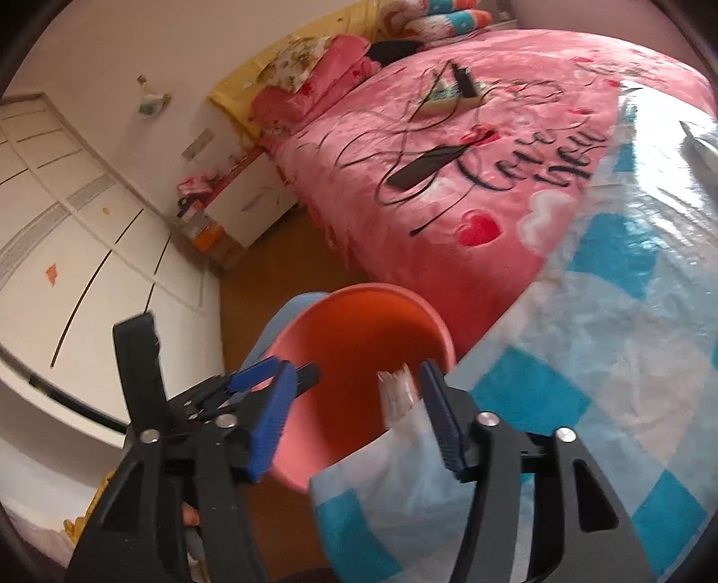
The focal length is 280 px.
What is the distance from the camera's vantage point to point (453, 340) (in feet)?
0.90

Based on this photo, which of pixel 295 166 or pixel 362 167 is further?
pixel 295 166

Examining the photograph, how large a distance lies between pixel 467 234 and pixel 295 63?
1373 millimetres

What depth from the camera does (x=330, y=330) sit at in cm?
32.5

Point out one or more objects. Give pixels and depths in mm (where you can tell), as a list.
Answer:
- bin (354, 314): 314 mm
- carton (397, 390)
- blue-checked table (606, 381)

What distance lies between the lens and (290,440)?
27.0 centimetres

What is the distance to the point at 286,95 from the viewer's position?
107.8 centimetres

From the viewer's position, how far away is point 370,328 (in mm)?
327

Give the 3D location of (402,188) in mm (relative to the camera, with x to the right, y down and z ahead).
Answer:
(63, -167, 403)

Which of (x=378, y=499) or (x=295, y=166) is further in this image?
(x=295, y=166)

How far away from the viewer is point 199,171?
154.5 centimetres

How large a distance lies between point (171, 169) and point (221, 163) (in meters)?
0.38

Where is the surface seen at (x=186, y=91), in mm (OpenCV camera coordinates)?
(-1149, -1346, 1148)

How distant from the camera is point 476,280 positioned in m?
0.25

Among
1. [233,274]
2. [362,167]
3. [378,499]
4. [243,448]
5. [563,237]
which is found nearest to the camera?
[243,448]

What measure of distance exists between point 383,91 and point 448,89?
54.5cm

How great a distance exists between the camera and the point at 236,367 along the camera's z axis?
1190 mm

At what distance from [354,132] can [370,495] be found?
2.657 feet
